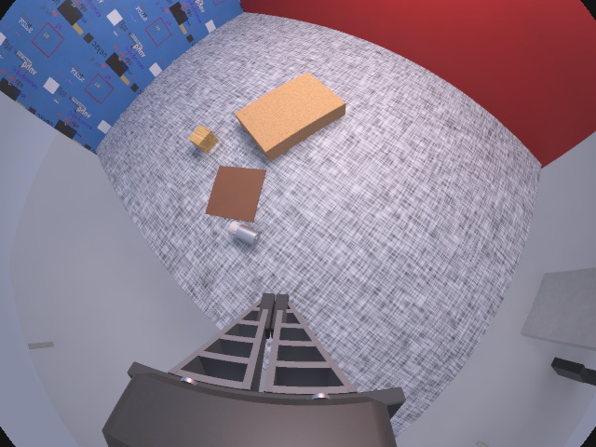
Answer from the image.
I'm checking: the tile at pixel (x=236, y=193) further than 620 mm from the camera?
No.
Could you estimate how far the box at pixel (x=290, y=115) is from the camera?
384 mm.
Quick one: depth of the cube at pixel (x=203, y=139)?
397 mm.
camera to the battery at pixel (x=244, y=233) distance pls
356 mm.
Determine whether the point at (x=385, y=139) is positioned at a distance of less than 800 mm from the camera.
Yes.
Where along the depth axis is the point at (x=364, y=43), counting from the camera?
467 mm.
